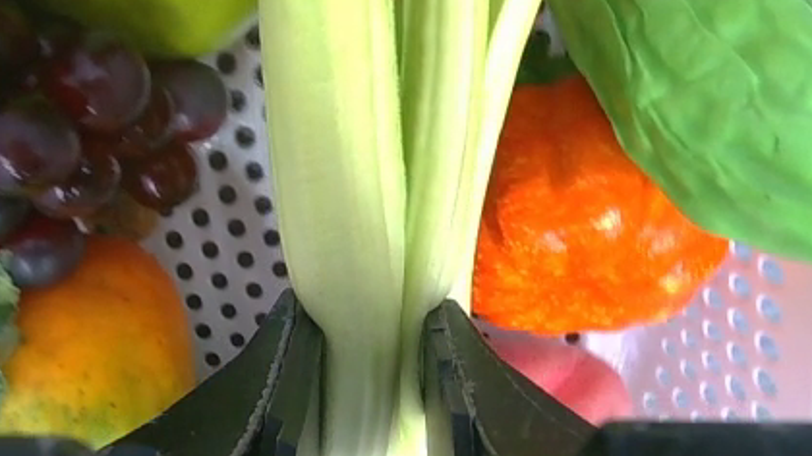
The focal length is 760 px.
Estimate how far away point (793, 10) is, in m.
0.138
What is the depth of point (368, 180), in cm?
11.2
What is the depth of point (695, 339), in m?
0.236
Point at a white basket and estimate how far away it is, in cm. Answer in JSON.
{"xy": [764, 346], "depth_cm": 20.4}
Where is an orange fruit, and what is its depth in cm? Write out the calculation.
Position in the image: (99, 362)
Opposite edges: (18, 328), (192, 364)
Span in the image = √((192 - 18)² + (364 - 328)²) = 178 px
True span ≈ 4.6 cm
Distance = focal length · true span / span in the image = 760 · 4.6 / 178 = 19.6 cm
